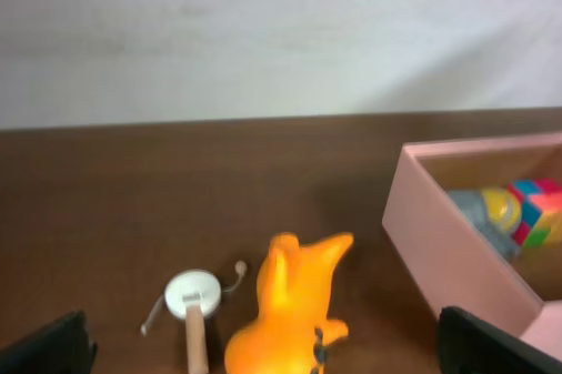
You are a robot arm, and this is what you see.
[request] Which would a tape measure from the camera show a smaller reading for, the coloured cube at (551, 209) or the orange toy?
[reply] the orange toy
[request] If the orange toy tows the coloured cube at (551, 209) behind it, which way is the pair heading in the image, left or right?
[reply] left
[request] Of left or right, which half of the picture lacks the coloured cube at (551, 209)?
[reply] left
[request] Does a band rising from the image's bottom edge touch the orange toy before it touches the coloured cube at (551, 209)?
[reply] yes
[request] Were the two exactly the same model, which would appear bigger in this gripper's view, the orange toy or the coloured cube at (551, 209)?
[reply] the orange toy
